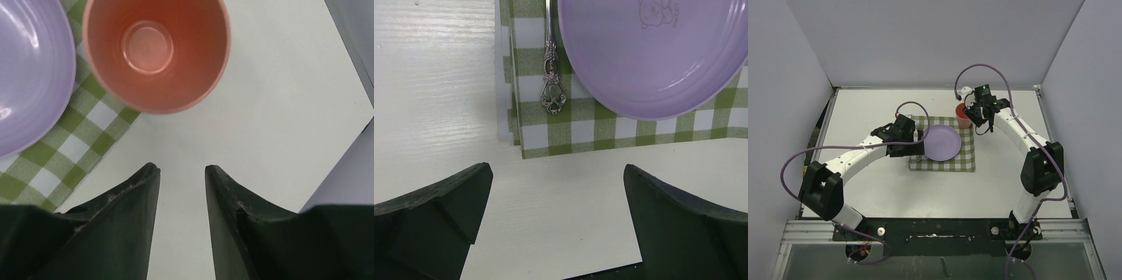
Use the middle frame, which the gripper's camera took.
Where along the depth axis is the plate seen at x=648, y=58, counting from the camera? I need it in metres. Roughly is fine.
0.22 m
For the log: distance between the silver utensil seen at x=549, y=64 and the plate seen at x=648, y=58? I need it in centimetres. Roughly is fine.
10 cm
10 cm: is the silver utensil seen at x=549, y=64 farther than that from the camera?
yes
